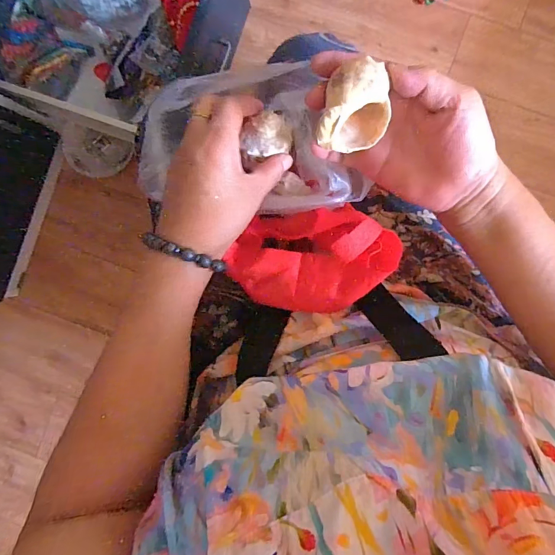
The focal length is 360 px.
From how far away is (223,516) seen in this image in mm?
203

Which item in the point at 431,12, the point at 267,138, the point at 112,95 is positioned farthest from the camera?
the point at 431,12

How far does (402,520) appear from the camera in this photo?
17.8 cm

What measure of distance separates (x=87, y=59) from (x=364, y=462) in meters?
0.88

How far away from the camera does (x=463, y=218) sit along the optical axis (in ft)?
0.86

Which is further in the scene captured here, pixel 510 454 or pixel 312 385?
pixel 312 385

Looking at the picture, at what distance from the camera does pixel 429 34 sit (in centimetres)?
75.4

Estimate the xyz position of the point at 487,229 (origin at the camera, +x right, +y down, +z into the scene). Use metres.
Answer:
(0.158, -0.037, 0.255)

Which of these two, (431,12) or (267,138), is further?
(431,12)

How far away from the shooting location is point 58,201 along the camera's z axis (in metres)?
0.88

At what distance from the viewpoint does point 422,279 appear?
0.33 m

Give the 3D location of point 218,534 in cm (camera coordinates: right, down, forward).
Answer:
(-2.7, 12.6, 19.7)

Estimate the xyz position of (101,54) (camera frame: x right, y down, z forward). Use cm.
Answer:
(-33.9, -44.0, 70.6)

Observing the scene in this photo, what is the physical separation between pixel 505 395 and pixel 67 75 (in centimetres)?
88.6

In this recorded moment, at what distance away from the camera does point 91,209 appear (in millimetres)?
942

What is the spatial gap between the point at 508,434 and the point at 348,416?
0.304 ft

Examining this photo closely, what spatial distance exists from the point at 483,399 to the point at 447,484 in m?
0.05

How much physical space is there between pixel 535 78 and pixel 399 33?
13.07 inches

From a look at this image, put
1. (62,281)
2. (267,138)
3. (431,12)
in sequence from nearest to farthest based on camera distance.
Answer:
(267,138) → (431,12) → (62,281)

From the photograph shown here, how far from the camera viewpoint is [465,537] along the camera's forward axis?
0.18 m

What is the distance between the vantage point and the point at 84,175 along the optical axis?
2.880 feet

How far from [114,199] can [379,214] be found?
0.82m

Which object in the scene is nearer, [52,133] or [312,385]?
[312,385]
